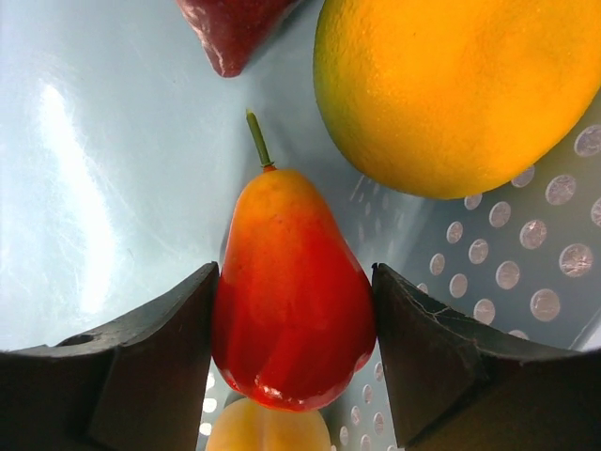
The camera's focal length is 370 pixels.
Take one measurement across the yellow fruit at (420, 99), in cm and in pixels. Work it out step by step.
Physical size ≈ 6.9 cm
Opposite edges: (316, 99), (592, 99)
Size in the image = 592 - 316 = 276 px
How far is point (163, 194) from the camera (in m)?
0.15
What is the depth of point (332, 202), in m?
0.15
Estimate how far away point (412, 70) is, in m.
0.08
